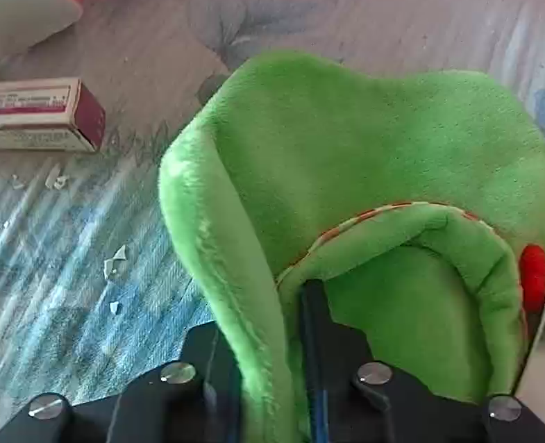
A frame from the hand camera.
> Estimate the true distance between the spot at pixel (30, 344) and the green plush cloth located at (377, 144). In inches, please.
6.0
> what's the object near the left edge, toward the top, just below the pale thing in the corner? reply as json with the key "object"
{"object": "small box"}
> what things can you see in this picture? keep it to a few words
green fuzzy fabric item, small box, white scraps, patterned cloth, black gripper, something red
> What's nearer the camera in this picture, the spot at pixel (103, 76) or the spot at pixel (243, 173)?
spot at pixel (243, 173)
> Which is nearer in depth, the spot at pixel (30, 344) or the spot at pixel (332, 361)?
spot at pixel (332, 361)
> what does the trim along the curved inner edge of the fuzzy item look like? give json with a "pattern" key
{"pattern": "thin red and whitish striped edging"}
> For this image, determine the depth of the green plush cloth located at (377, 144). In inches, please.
5.8
